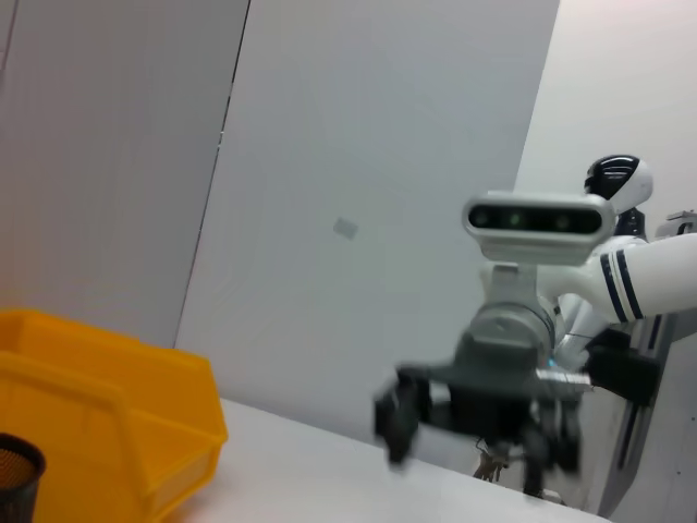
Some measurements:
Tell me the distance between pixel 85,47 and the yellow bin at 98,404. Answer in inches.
13.4 inches
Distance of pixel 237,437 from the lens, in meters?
0.754 meters
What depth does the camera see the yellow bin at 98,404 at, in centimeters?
44.6 centimeters
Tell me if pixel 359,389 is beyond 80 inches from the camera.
no
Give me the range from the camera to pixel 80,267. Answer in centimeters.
67.8 centimeters
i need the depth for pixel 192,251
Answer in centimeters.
91.9 centimeters
